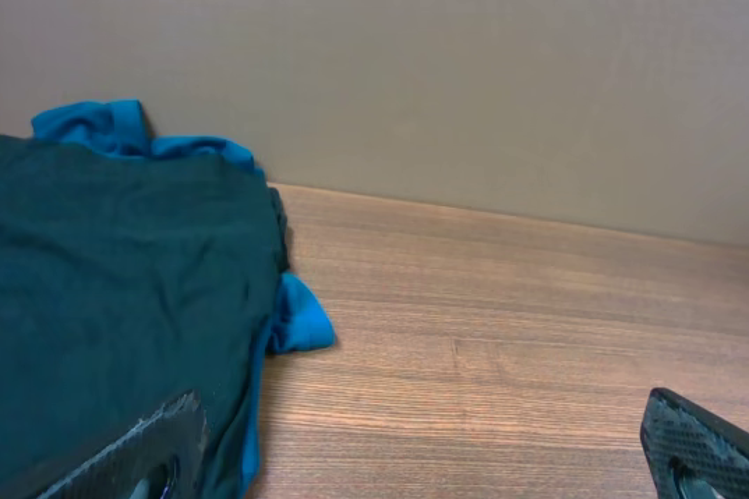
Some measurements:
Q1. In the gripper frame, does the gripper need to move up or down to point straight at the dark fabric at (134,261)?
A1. Move down.

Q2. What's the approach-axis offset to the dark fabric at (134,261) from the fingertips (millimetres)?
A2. Looks like 224 mm.

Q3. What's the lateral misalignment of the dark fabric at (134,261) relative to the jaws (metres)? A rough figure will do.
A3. From here, 0.22 m left.

